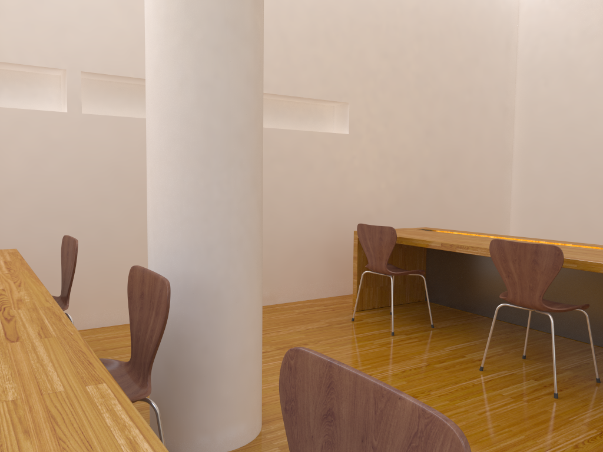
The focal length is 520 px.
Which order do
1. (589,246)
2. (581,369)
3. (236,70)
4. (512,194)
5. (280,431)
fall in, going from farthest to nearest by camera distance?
(512,194), (589,246), (581,369), (280,431), (236,70)

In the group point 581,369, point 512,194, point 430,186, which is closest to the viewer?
point 581,369

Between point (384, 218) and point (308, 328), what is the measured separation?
161 centimetres

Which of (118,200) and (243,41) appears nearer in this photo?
(243,41)

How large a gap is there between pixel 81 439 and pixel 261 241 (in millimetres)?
1276

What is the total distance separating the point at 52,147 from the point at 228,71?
6.34ft

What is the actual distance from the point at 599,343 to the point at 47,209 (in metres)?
3.45

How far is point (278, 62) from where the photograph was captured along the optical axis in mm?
4004

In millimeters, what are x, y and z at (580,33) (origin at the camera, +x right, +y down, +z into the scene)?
(2657, -1828, 4966)

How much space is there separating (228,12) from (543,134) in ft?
14.8

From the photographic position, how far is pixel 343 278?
177 inches

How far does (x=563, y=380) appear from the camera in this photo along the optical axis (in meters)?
2.58

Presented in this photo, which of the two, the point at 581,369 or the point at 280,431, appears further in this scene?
the point at 581,369

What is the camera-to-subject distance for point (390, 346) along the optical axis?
10.2ft

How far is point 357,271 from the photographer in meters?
3.91

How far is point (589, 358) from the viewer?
2.91 metres

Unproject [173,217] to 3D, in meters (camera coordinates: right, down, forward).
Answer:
(-0.44, -0.03, 1.78)

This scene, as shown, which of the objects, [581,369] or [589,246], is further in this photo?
[589,246]

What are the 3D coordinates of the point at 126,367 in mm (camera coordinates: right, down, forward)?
(-536, 433, 1598)

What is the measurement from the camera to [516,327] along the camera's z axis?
139 inches

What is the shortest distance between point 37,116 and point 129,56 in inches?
27.5

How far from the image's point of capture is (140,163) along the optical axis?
350 cm

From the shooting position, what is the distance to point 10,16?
9.96 ft
